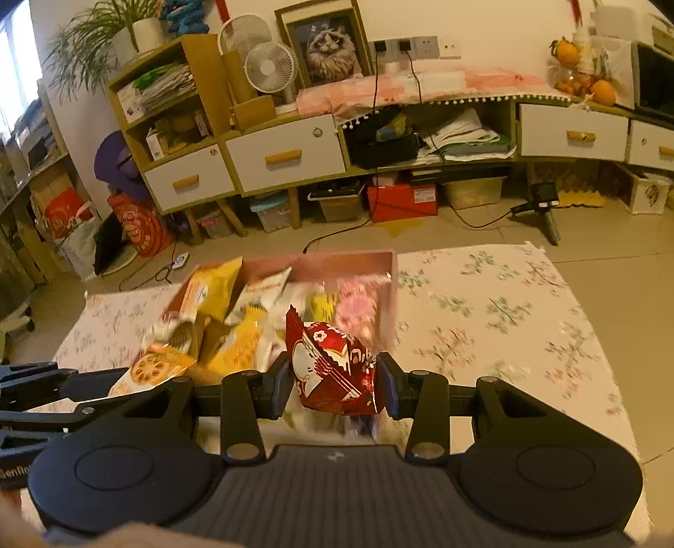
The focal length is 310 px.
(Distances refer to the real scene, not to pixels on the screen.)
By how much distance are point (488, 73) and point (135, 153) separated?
126.6cm

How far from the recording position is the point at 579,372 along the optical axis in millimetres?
199

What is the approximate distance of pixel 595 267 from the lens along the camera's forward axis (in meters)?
0.66

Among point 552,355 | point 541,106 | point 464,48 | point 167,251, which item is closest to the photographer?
point 552,355

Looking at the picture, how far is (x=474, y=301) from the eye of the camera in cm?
29.2

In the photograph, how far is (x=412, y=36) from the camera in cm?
81.5

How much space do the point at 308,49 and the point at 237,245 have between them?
31.01 inches

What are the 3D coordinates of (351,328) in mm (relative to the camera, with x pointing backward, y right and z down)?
(-227, 12, 30)

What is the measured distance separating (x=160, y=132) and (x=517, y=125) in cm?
121.8

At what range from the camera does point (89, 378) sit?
151 millimetres

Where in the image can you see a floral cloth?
(497, 312)

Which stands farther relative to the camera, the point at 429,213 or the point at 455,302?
the point at 429,213

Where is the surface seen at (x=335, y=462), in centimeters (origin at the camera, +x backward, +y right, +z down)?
(-5.4, 0.0, 3.4)

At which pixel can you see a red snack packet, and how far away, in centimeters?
[331,365], 11.8 centimeters

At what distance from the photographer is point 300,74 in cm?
92.0

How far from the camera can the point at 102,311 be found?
0.45m

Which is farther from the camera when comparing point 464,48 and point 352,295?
point 464,48

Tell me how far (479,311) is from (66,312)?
1789 millimetres

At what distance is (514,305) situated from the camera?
27.4 cm

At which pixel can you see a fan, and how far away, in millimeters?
(270, 67), 821 millimeters
